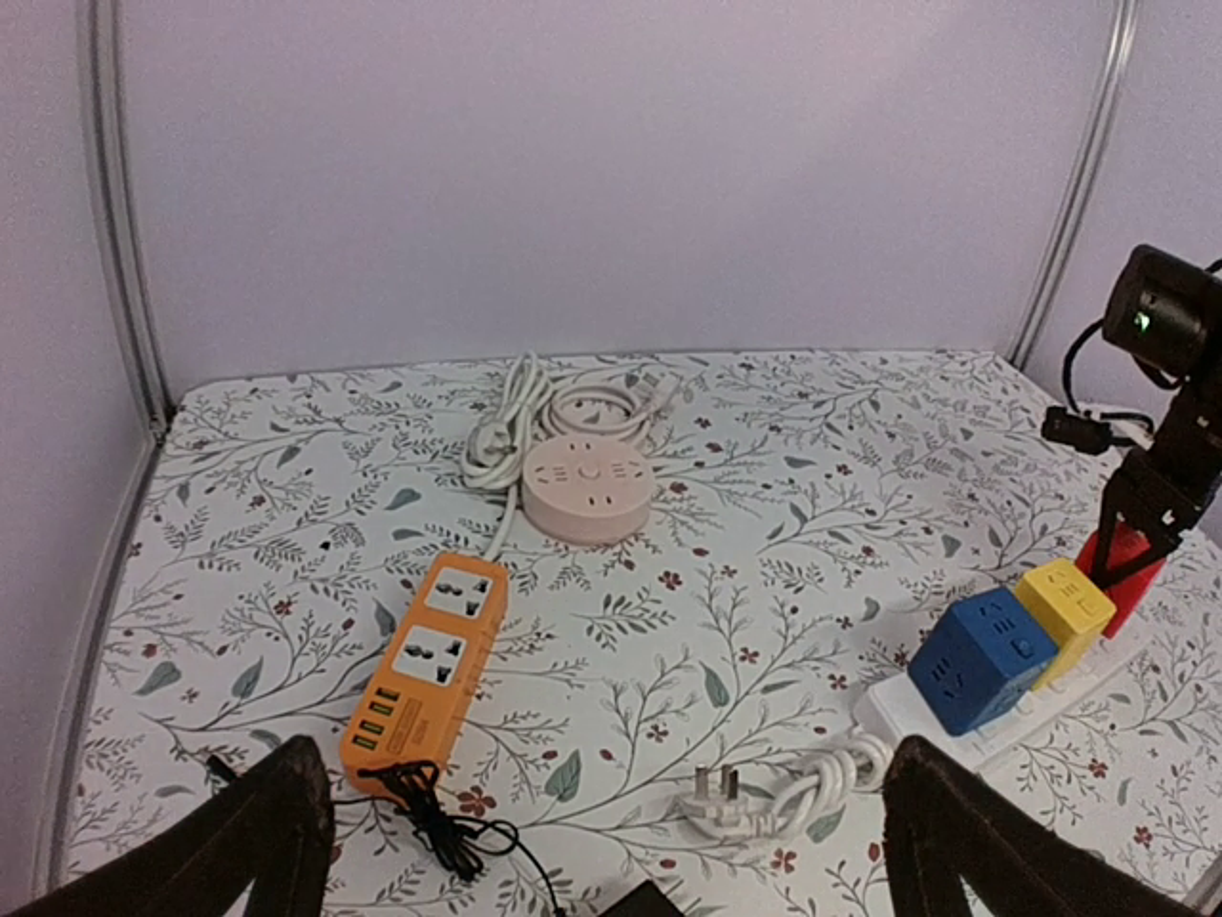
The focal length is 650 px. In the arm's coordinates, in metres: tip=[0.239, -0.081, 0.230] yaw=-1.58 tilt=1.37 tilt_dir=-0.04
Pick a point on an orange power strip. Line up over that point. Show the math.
Orange power strip: at (409, 717)
Going straight down, the gripper lands: below the picture
Gap right in the picture ≈ -0.072 m
Gap up in the picture ≈ 0.120 m
Picture right, in the arm's axes = (cos(yaw), sin(yaw)) = (cos(-1.58), sin(-1.58)) = (-0.009, -1.000)
Picture up, in the arm's axes = (-sin(yaw), cos(yaw)) = (1.000, -0.009)
Move = gap right · picture right + gap up · picture up = -0.072 · (-0.009, -1.000) + 0.120 · (1.000, -0.009) = (0.121, 0.071) m
Goal = tip + move = (0.239, -0.081) + (0.121, 0.071) = (0.360, -0.010) m
Length of the move = √(0.121² + 0.071²) = 0.140 m
Lined up to begin with (within 0.02 m)? 0.140 ≥ 0.02, so no
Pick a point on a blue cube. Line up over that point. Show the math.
Blue cube: at (986, 650)
Going straight down, the gripper lands: below the picture
Gap right in the picture ≈ 0.229 m
Gap up in the picture ≈ 0.136 m
Picture right, in the arm's axes = (cos(yaw), sin(yaw)) = (cos(-1.58), sin(-1.58)) = (-0.009, -1.000)
Picture up, in the arm's axes = (-sin(yaw), cos(yaw)) = (1.000, -0.009)
Move = gap right · picture right + gap up · picture up = 0.229 · (-0.009, -1.000) + 0.136 · (1.000, -0.009) = (0.134, -0.230) m
Goal = tip + move = (0.239, -0.081) + (0.134, -0.230) = (0.373, -0.311) m
Length of the move = √(0.134² + (-0.230)²) = 0.266 m
Lined up to begin with (within 0.02 m)? 0.266 ≥ 0.02, so no
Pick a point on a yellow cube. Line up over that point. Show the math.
Yellow cube: at (1058, 593)
Going straight down, the gripper lands: below the picture
Gap right in the picture ≈ 0.314 m
Gap up in the picture ≈ 0.180 m
Picture right, in the arm's axes = (cos(yaw), sin(yaw)) = (cos(-1.58), sin(-1.58)) = (-0.009, -1.000)
Picture up, in the arm's axes = (-sin(yaw), cos(yaw)) = (1.000, -0.009)
Move = gap right · picture right + gap up · picture up = 0.314 · (-0.009, -1.000) + 0.180 · (1.000, -0.009) = (0.177, -0.316) m
Goal = tip + move = (0.239, -0.081) + (0.177, -0.316) = (0.416, -0.397) m
Length of the move = √(0.177² + (-0.316)²) = 0.362 m
Lined up to begin with (within 0.02 m)? 0.362 ≥ 0.02, so no
